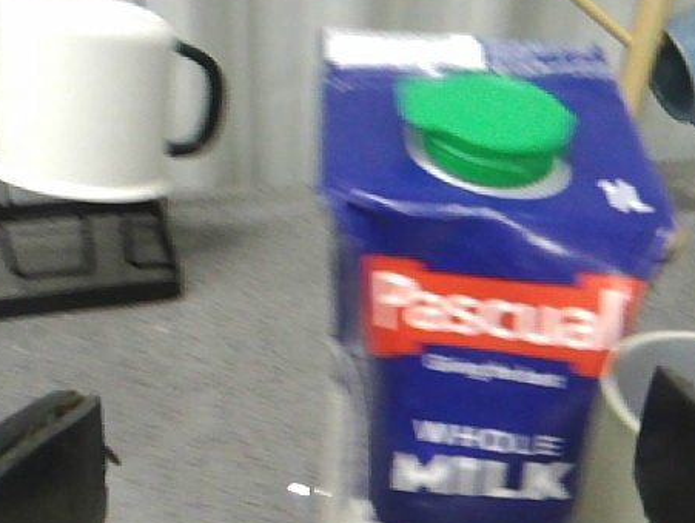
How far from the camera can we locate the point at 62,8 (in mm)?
356

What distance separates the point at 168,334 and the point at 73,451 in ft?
1.140

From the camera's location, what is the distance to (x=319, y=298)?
47.3cm

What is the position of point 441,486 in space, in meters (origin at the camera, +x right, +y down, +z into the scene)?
(0.021, 0.049, 0.166)

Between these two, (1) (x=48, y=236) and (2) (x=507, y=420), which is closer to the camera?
(2) (x=507, y=420)

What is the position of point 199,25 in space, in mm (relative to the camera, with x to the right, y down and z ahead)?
(-109, -174, 565)

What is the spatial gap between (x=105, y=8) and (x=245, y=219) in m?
0.223

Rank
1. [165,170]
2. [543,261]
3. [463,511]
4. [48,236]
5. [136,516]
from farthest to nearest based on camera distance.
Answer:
[48,236] > [165,170] > [136,516] > [463,511] > [543,261]

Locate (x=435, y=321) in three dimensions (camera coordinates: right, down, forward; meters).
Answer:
(0.018, 0.012, 0.151)

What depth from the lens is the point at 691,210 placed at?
0.634 meters

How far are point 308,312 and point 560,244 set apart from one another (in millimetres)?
326

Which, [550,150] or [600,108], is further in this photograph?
[600,108]

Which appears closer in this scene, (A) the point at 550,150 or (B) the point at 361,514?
(A) the point at 550,150

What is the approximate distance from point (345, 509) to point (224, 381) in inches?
8.42

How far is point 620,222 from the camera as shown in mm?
142

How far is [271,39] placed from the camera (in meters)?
0.593

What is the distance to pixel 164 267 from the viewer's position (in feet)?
1.589

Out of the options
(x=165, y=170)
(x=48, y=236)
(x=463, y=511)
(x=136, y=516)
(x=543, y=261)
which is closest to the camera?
(x=543, y=261)

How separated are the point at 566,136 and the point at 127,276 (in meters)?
0.373

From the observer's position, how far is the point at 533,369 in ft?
0.498

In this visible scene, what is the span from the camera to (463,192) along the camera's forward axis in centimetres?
14.7

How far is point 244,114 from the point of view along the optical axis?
2.013ft

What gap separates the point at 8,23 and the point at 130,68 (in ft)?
0.182
